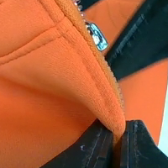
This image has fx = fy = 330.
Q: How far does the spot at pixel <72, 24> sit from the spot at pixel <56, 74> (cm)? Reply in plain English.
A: The distance of the spot at pixel <56, 74> from the spot at pixel <72, 24> is about 2.3 centimetres.
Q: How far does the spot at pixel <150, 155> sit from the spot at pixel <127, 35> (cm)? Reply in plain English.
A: The distance of the spot at pixel <127, 35> from the spot at pixel <150, 155> is about 5.9 centimetres.
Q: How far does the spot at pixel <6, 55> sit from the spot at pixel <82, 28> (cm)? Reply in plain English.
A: The distance of the spot at pixel <82, 28> from the spot at pixel <6, 55> is about 4.0 centimetres.
